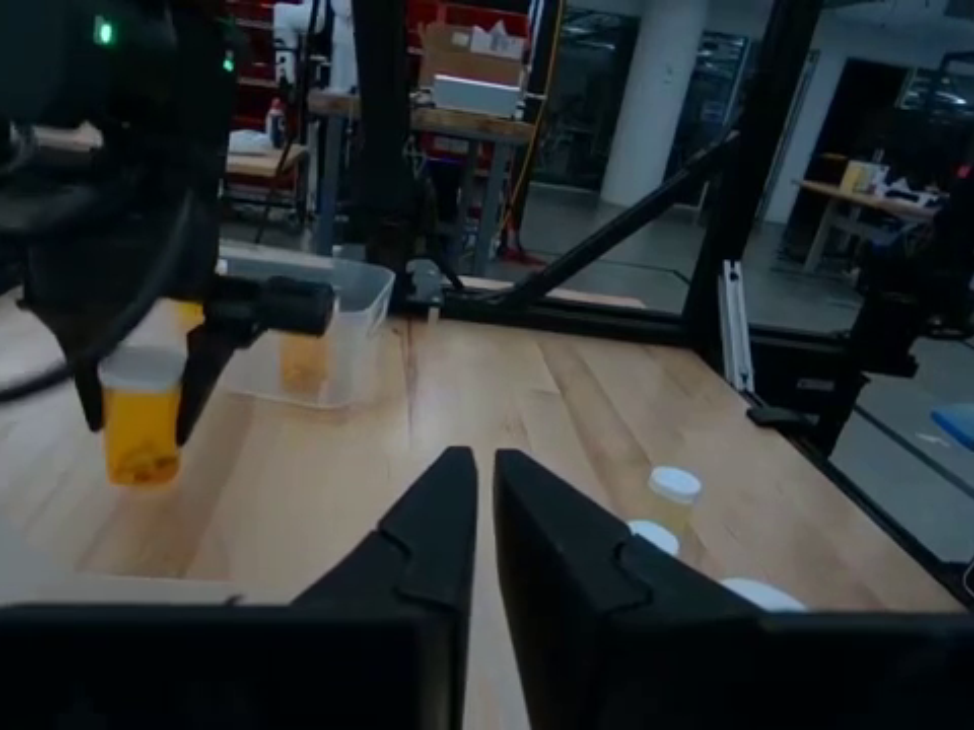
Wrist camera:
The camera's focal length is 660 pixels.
**Question:** What's the sideways correction so the jaws line up with the amber bottle?
[A] 163 millimeters to the left
[B] 163 millimeters to the right
**Answer:** A

**Question:** Depth reading at the amber bottle?
[A] 342 millimeters
[B] 157 millimeters
**Answer:** A

